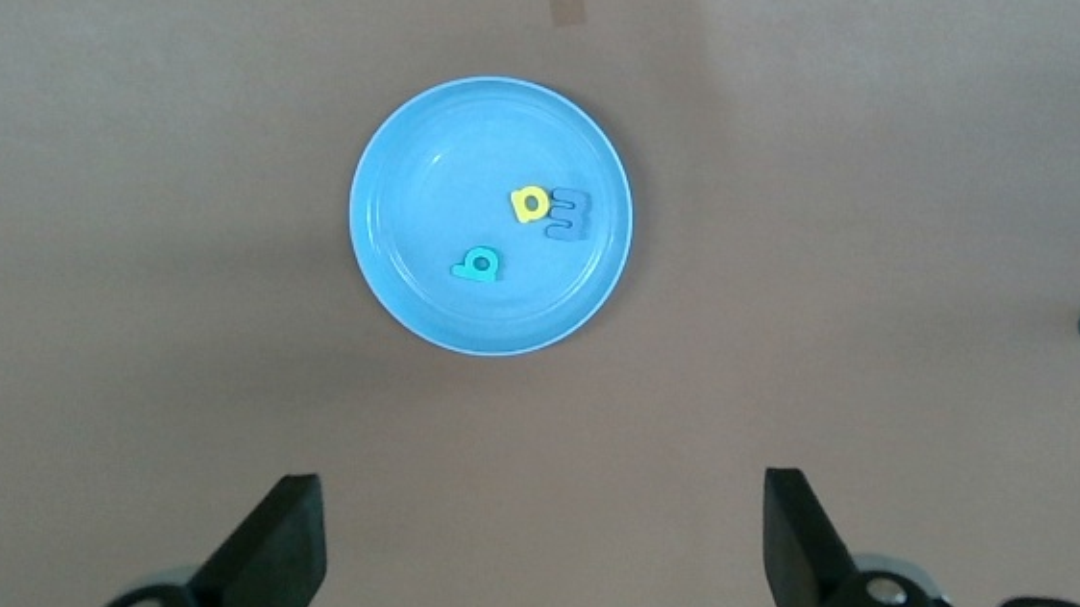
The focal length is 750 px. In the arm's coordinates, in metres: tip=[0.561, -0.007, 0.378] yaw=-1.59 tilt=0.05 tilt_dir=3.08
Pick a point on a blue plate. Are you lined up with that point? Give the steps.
Blue plate: pixel (487, 283)
Where the gripper would land: (581, 220)
Gap right in the picture: about -0.070 m
Gap up in the picture: about -0.045 m
Picture right, in the arm's axes = (cos(yaw), sin(yaw)) = (cos(-1.59), sin(-1.59)) = (-0.019, -1.000)
Picture up, in the arm's axes = (-sin(yaw), cos(yaw)) = (1.000, -0.019)
Move = gap right * picture right + gap up * picture up = -0.070 * (-0.019, -1.000) + (-0.045) * (1.000, -0.019) = (-0.044, 0.071) m
Target = tip + move = (0.561, -0.007) + (-0.044, 0.071) = (0.517, 0.064) m
Distance to move = sqrt((-0.044)^2 + 0.071^2) = 0.084 m
Lined up (within 0.02 m)? 0.084 >= 0.02, so no
